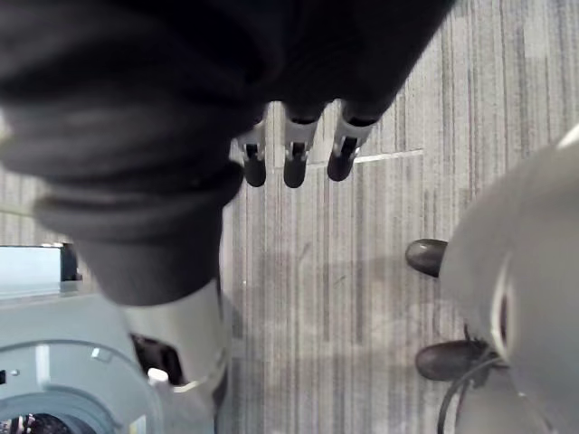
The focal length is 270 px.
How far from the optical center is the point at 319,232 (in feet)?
2.00

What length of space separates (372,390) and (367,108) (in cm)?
61.0

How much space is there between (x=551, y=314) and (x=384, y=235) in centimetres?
41.7

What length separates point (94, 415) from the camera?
1.295ft

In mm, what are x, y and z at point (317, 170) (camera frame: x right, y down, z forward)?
(79, -131, 619)

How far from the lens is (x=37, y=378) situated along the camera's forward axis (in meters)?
0.34

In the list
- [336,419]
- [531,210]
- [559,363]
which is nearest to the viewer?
[559,363]

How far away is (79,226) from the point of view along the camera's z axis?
0.165 ft

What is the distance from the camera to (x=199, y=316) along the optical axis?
0.07m

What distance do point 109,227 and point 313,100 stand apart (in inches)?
2.40

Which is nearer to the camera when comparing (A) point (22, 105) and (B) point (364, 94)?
(A) point (22, 105)

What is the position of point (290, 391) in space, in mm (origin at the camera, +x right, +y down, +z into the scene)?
(19, 372, 616)

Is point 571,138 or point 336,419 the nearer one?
point 571,138

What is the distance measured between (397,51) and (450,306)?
563 millimetres

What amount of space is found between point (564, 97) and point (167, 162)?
2.292ft

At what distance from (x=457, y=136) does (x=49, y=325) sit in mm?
732

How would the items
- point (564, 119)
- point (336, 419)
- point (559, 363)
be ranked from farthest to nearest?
1. point (336, 419)
2. point (564, 119)
3. point (559, 363)

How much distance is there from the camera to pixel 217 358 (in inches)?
3.15

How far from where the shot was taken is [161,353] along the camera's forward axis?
6.8cm

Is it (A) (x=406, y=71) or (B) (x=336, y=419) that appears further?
(B) (x=336, y=419)

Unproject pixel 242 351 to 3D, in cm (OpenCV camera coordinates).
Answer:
(-9.7, 30.3, 66.7)

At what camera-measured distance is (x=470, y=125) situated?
515 mm

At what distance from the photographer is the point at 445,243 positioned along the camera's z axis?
0.50 meters
